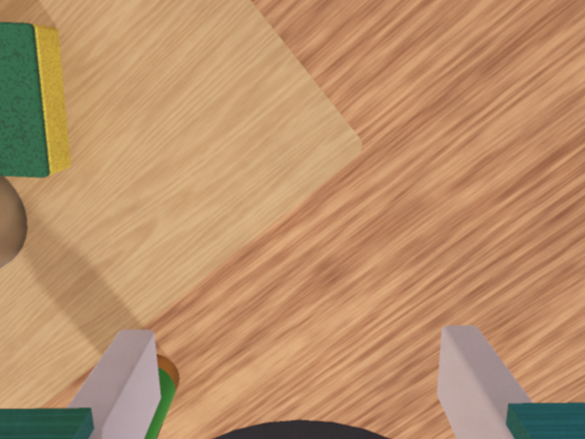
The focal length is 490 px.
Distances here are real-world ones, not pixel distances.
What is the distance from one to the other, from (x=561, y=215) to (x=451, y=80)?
0.416 ft

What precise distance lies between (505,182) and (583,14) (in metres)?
0.115

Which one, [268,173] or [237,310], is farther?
[237,310]

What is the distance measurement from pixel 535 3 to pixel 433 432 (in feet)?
1.088

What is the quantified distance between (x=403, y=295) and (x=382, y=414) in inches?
4.27

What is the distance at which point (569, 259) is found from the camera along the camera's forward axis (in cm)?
36.3

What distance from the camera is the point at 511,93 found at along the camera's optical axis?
32.9cm

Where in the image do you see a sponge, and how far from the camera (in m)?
(23,101), 0.303 m

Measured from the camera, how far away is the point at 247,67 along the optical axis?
32.8cm

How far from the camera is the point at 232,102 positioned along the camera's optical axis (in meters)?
0.335

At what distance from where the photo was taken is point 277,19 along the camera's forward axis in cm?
32.0

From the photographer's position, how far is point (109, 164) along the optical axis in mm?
350

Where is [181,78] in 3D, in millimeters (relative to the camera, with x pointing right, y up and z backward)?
(-75, 95, -332)

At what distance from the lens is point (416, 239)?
0.361m

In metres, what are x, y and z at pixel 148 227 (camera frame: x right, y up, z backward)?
(-0.107, -0.006, -0.364)

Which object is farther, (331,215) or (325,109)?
(331,215)

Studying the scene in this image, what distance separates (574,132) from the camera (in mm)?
336
